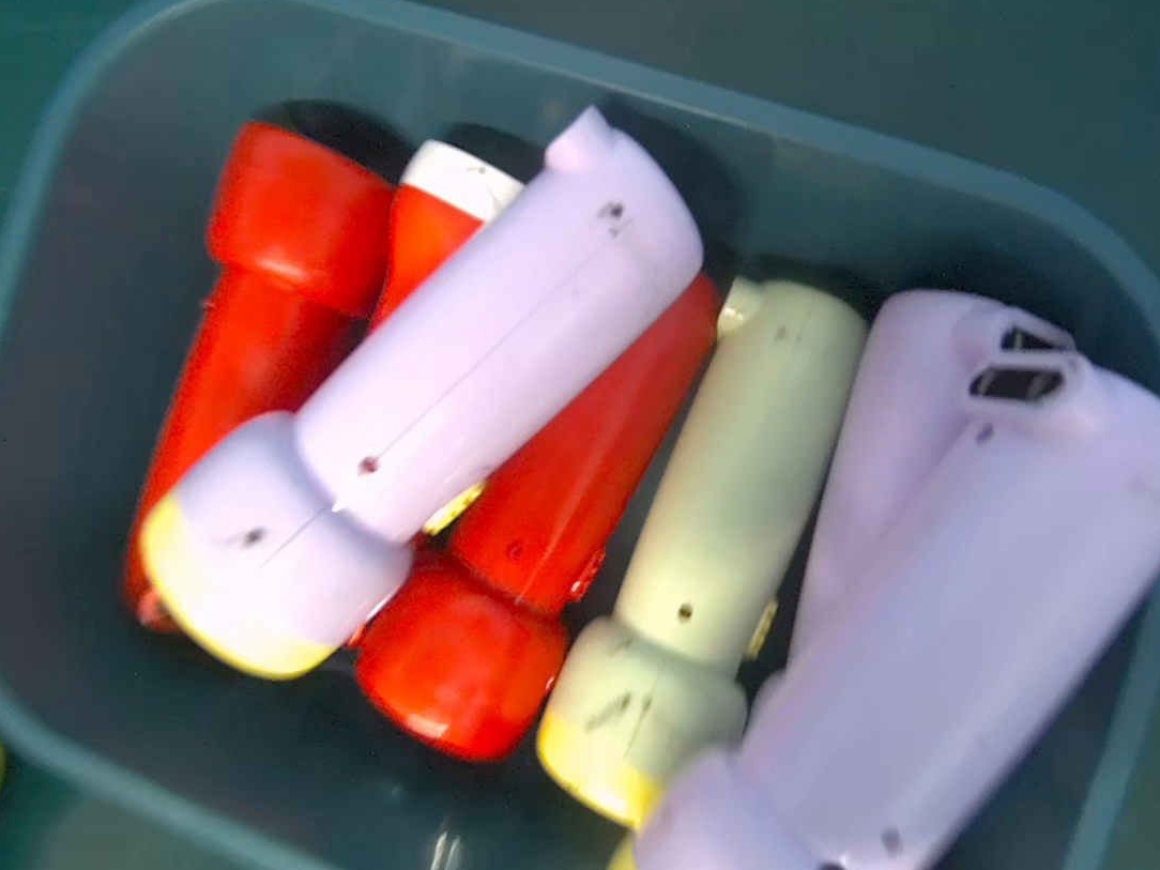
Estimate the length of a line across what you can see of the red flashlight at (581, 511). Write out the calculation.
Real span ≈ 11.0 cm
Edges: (406, 729), (706, 356)
Span in pixels = √((706 − 406)² + (729 − 356)²) = 479 px
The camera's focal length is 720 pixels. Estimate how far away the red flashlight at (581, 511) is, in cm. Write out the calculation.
Distance = focal length × real span ÷ span in pixels = 720 × 11.0 ÷ 479 = 16.5 cm
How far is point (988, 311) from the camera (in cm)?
14.2
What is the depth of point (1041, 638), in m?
0.12
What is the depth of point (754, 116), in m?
0.14
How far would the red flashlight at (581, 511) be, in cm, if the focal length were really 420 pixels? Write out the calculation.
Distance = focal length × real span ÷ span in pixels = 420 × 11.0 ÷ 479 = 9.6 cm
